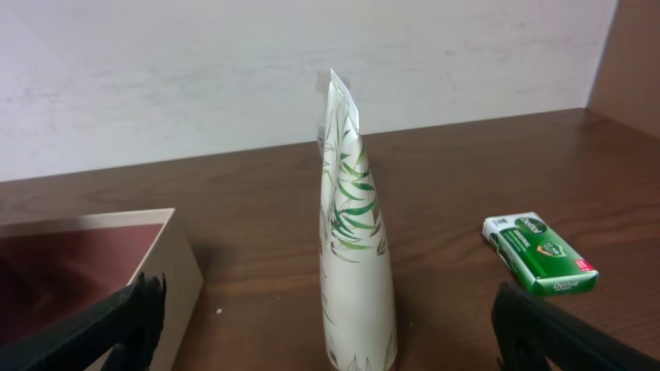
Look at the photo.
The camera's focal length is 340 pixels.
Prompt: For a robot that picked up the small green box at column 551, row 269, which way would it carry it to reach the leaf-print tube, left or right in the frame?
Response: Left.

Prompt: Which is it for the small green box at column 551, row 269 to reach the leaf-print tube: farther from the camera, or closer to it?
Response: Closer.

